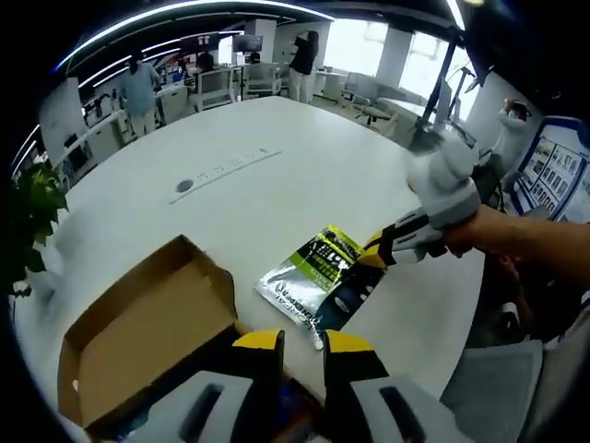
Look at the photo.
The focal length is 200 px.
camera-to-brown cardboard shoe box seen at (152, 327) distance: 14.3 cm
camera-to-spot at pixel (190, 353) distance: 11.1 cm
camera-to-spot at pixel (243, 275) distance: 25.2 cm
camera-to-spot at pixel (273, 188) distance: 36.1 cm
